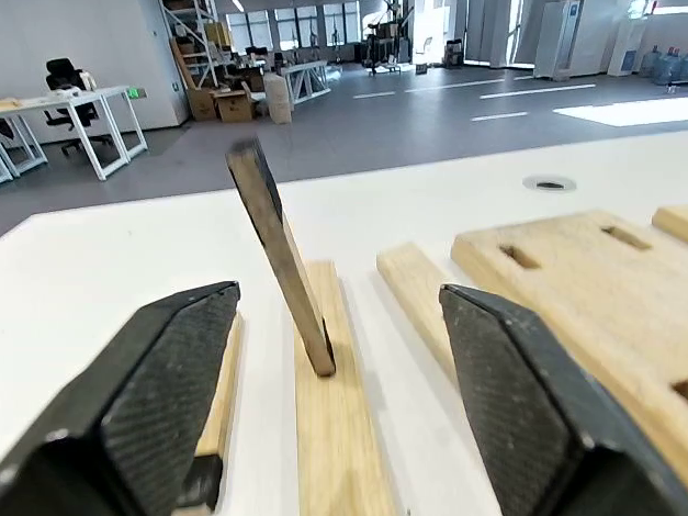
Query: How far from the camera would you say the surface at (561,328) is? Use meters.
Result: I'd say 0.185 m.
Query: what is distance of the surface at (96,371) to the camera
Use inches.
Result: About 2.1 in from the camera.
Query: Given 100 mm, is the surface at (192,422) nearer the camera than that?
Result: Yes.
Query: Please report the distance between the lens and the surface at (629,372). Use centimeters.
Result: Depth: 15.5 cm.
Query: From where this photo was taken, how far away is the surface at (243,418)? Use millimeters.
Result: The surface at (243,418) sits about 175 mm away.
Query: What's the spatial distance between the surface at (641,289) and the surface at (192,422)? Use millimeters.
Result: Approximately 256 mm.
